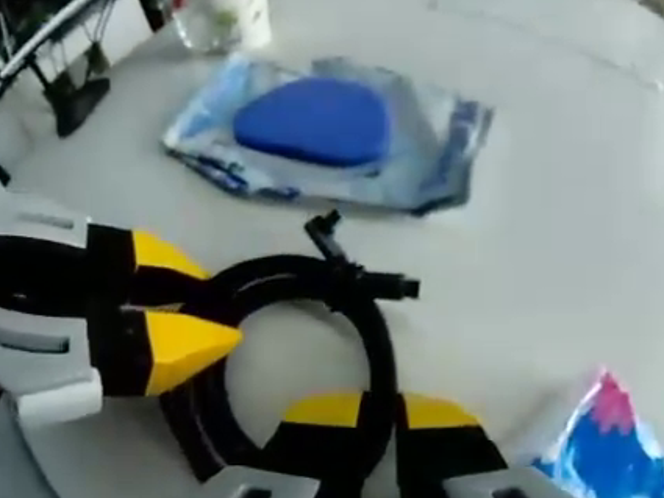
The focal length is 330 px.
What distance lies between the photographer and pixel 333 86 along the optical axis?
0.21 meters

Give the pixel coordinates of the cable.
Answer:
[314, 288]

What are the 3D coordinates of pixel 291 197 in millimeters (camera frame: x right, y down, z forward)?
(-22, -28, 176)

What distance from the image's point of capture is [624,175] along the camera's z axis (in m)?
0.15

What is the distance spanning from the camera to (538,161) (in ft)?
0.55

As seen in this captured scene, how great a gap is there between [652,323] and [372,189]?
6.67 inches

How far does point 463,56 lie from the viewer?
23.3cm

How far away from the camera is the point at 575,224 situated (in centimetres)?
14.4

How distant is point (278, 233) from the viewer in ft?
0.56

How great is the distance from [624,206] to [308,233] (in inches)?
7.45

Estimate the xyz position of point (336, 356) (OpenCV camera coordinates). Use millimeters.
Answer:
(1, 46, 136)

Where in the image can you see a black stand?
(72, 100)

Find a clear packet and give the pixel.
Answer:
(322, 124)

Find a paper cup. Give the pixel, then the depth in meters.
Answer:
[236,14], 0.250 meters

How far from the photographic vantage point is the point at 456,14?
28.3cm

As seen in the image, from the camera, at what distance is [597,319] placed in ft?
0.39

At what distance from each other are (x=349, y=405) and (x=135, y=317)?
7.5 cm

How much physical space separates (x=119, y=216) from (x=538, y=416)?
0.28m

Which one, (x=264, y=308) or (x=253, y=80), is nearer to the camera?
(x=264, y=308)

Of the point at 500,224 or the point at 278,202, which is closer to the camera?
the point at 500,224

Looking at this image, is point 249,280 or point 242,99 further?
point 242,99
